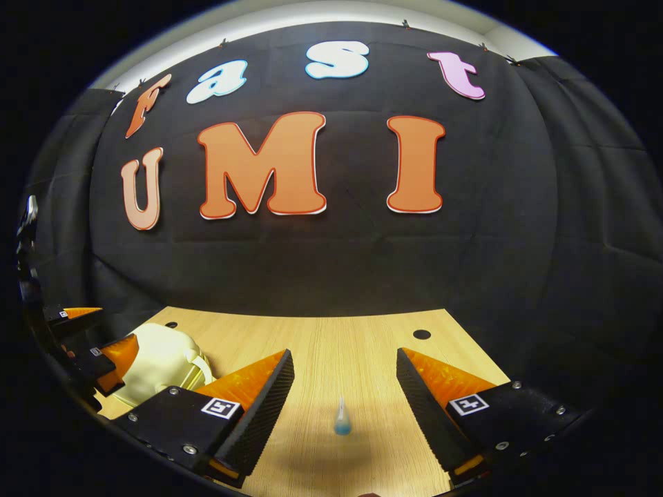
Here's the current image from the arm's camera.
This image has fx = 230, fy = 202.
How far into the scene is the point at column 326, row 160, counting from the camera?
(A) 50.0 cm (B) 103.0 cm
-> (A)
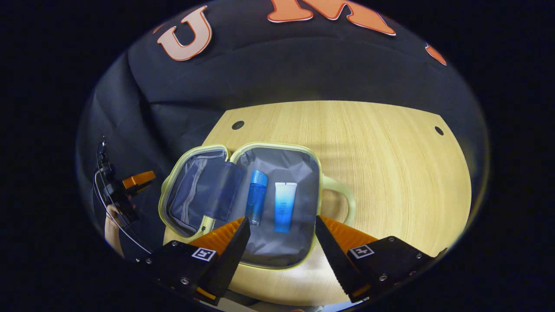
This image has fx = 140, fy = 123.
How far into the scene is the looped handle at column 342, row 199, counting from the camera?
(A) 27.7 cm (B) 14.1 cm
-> (A)
